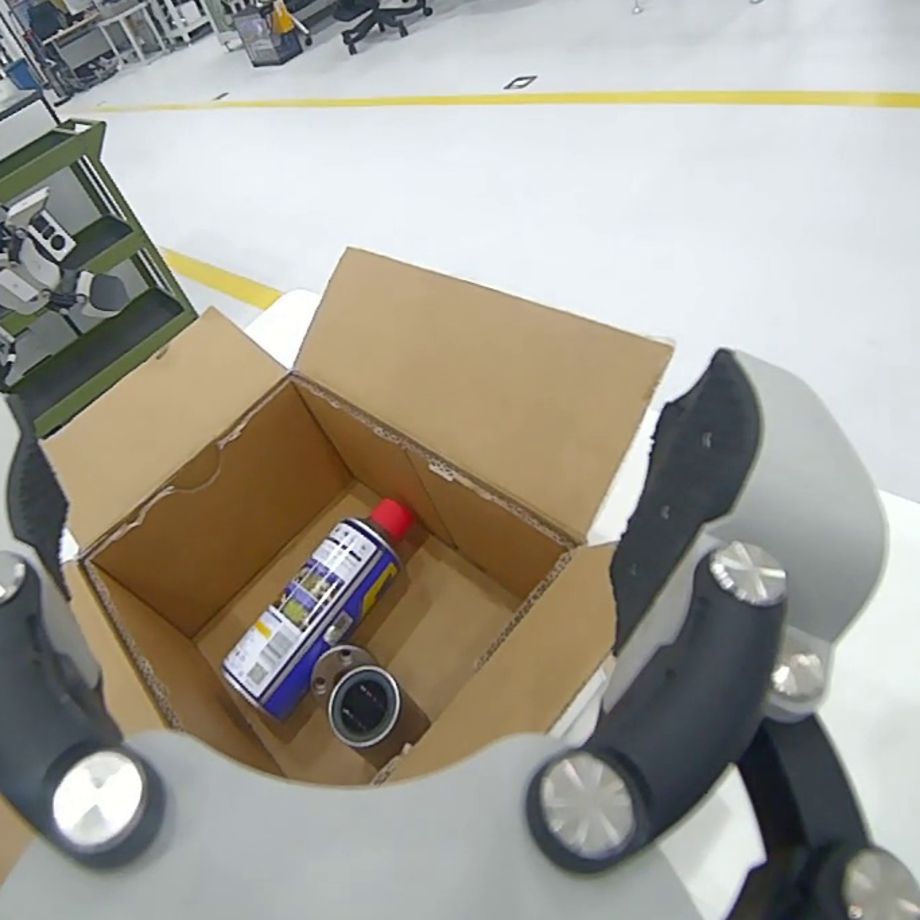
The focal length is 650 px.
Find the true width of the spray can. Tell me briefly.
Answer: 0.064 m
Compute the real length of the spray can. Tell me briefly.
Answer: It's 0.193 m long.
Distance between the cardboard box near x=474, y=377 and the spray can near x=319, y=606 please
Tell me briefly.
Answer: It comes to 0.220 m.
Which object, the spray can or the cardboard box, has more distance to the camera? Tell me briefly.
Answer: I'd go with the spray can.
